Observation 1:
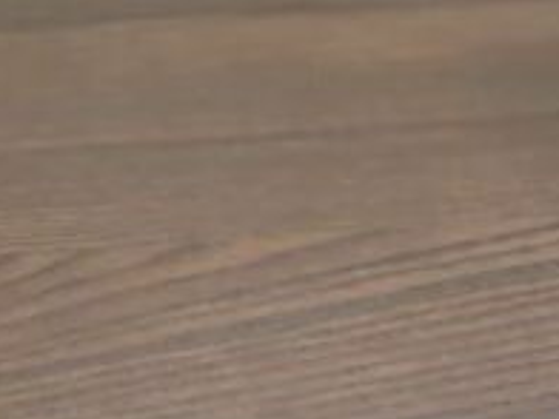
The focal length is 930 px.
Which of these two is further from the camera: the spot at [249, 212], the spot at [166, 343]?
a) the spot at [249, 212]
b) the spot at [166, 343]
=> a)
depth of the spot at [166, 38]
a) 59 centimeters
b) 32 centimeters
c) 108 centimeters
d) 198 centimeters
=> a)
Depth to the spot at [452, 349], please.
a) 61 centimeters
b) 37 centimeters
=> b)
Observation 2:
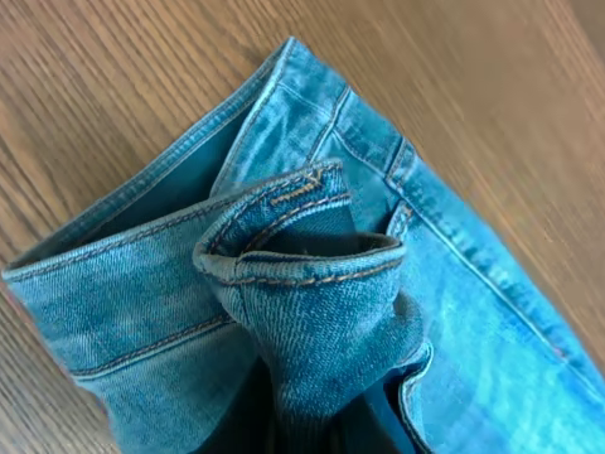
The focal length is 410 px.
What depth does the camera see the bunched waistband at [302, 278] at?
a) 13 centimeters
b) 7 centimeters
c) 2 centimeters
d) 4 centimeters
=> b)
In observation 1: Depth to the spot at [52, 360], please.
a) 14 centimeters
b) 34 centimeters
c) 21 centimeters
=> b)
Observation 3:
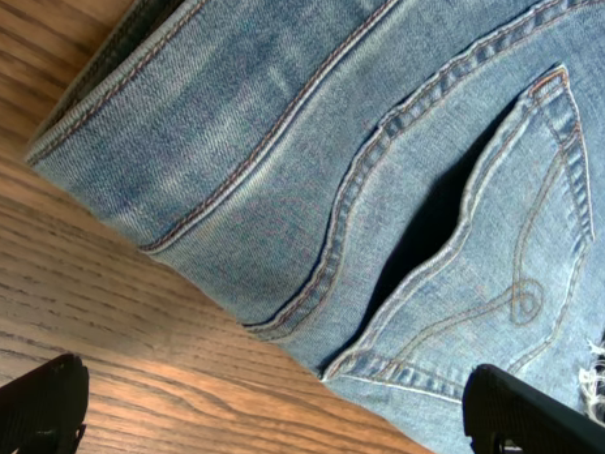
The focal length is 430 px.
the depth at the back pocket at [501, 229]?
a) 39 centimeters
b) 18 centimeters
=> b)
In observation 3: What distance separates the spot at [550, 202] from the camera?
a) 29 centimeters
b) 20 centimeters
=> b)
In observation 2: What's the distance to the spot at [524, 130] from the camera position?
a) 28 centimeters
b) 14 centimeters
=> a)
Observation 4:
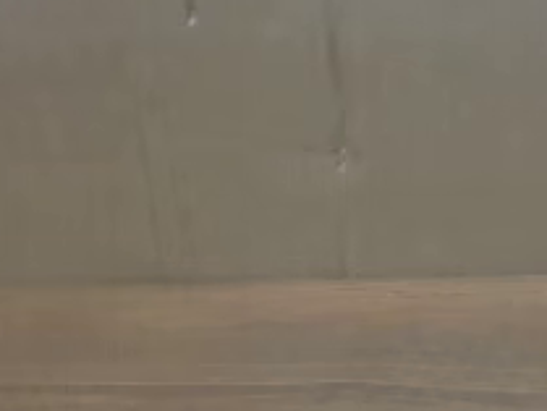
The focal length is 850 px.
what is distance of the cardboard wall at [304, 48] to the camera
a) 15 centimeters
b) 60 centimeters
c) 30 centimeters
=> b)
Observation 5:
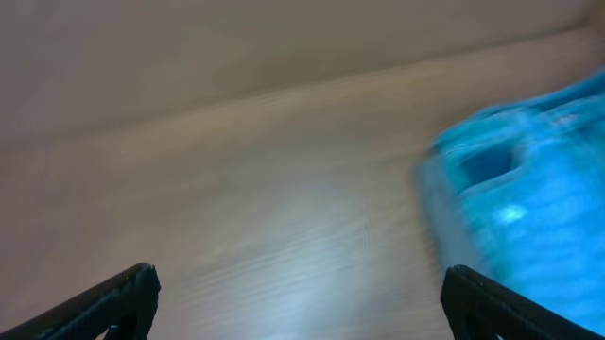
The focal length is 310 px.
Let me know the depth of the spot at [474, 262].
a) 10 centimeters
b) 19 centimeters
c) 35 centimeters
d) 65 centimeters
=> c)
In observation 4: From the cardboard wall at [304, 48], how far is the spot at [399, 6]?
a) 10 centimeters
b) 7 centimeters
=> b)
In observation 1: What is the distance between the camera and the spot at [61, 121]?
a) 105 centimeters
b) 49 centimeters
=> b)
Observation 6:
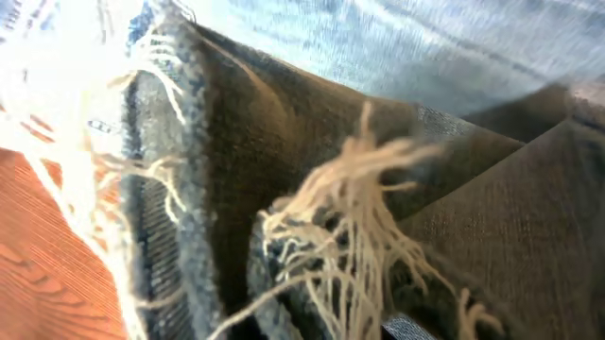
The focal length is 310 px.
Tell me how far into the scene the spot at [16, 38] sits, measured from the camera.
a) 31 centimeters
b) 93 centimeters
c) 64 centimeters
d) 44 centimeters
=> a)
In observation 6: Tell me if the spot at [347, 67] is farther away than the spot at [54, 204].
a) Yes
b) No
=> b)
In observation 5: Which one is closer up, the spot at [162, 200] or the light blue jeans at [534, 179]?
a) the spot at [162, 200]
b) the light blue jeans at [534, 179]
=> b)
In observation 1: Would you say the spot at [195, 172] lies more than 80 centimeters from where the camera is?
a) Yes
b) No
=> b)
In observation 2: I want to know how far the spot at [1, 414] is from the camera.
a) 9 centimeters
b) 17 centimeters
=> b)
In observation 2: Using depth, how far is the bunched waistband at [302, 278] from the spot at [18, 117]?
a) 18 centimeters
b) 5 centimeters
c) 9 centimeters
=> a)
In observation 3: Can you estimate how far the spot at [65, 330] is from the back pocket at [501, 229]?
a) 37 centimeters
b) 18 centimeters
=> b)
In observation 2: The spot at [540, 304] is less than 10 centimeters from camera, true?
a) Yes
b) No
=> b)
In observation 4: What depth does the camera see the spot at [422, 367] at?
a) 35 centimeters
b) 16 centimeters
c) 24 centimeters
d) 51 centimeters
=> d)
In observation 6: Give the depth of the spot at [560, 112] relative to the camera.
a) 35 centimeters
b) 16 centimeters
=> b)
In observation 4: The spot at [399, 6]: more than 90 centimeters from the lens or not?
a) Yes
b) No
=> b)
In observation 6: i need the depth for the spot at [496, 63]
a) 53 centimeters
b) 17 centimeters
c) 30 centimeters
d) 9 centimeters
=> b)
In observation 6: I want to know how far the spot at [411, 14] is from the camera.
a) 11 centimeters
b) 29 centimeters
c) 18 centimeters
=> c)
